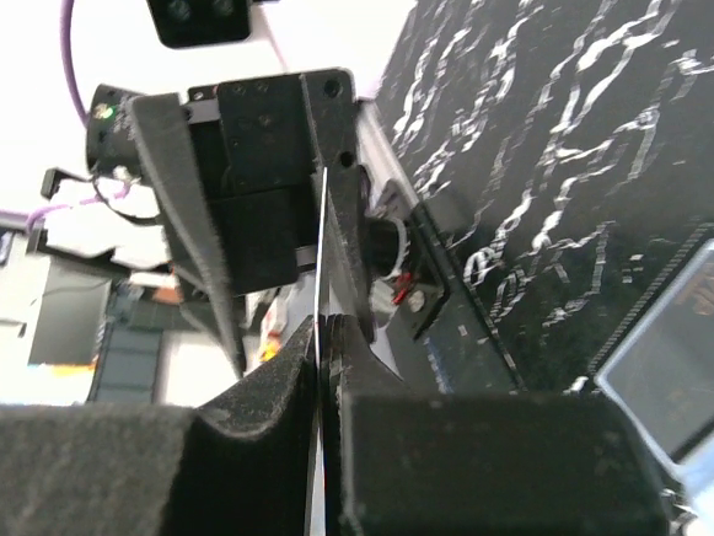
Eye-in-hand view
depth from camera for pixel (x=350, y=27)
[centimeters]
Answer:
About 63.4 cm from the camera.
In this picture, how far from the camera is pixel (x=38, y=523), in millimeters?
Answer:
Close to 28 mm.
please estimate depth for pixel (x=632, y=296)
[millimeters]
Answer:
Roughly 260 mm from the viewpoint.
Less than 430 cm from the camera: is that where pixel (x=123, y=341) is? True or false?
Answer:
true
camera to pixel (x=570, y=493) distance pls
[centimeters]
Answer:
Depth: 3.0 cm.
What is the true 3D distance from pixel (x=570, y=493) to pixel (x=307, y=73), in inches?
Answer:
It's about 8.1 in.
